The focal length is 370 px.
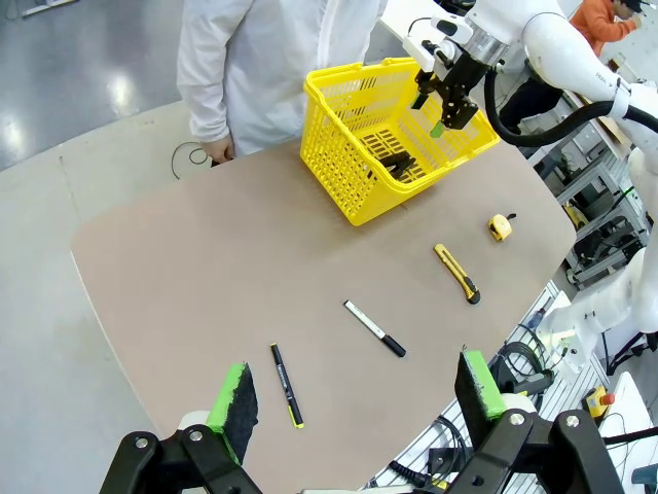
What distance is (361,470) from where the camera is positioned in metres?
0.508

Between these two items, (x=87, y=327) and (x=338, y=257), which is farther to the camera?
(x=87, y=327)

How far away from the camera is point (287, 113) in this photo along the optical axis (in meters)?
0.809

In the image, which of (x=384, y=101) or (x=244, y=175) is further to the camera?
(x=384, y=101)

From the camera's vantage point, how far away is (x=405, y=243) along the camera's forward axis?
72.1 centimetres

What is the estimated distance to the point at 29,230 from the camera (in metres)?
1.255

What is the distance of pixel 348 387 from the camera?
1.842 feet

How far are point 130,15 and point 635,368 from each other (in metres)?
4.641

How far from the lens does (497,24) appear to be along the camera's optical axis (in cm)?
44.2

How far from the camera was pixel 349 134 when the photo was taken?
0.532 meters

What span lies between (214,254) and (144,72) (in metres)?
1.843

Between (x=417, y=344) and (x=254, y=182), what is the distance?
1.359 feet

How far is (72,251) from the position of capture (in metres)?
0.502

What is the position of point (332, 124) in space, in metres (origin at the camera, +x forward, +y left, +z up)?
(0.561, -0.010, 0.198)

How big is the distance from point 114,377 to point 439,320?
1.177 meters

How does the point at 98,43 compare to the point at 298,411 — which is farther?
the point at 98,43

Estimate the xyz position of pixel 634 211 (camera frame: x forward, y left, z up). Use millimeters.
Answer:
(1636, -1807, 230)

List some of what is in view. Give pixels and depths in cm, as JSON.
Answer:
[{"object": "pen", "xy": [286, 384], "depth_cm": 52.6}]
